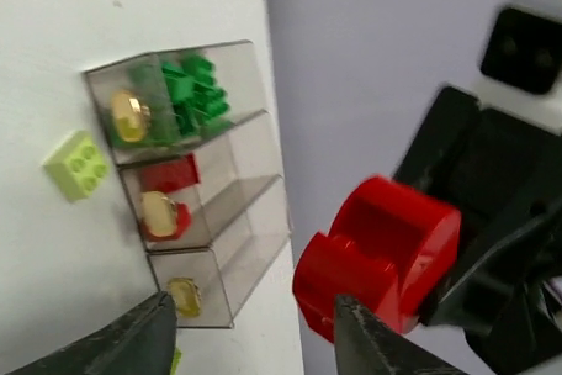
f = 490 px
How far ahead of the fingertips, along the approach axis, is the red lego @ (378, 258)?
1.6 centimetres from the fingertips.
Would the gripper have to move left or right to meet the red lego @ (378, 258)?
Going by the photo, right.
